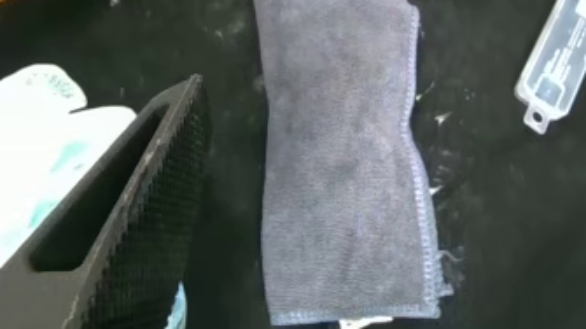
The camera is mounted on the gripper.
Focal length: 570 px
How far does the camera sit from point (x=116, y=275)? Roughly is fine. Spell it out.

Eight centimetres

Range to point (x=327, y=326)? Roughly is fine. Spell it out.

Twenty-nine centimetres

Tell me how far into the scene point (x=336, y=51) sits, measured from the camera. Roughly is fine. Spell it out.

Twenty-nine centimetres

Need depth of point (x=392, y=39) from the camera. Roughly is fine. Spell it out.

Thirty centimetres

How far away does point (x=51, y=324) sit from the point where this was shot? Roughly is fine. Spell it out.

Seven centimetres

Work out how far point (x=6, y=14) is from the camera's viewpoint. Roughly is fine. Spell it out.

Thirty centimetres

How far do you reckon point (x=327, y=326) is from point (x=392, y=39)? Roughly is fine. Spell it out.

Fifteen centimetres

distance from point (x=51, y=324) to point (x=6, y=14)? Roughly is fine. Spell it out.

Twenty-seven centimetres

